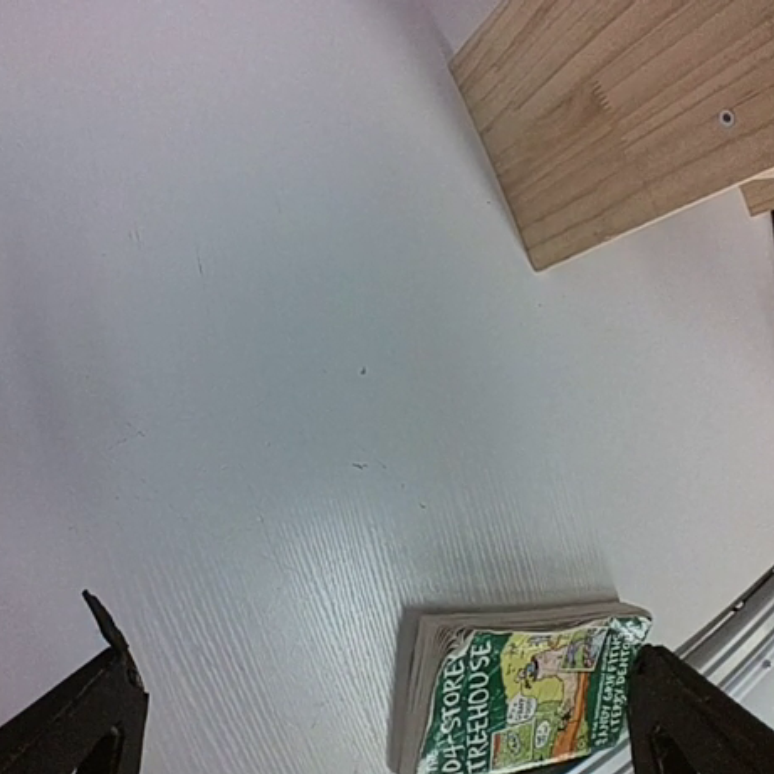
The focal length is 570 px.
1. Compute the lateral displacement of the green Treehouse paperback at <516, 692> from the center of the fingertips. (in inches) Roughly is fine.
Looks like 3in to the right.
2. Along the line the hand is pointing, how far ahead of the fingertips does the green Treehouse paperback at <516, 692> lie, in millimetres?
I'd say 177mm.
